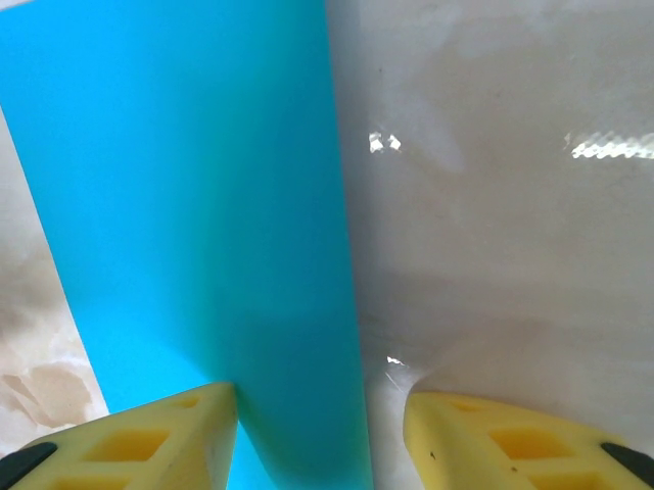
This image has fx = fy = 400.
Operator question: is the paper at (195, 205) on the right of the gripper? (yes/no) no
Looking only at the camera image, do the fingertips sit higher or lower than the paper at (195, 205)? lower
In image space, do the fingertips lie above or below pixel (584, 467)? above
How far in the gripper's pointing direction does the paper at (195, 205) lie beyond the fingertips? 0.4 in
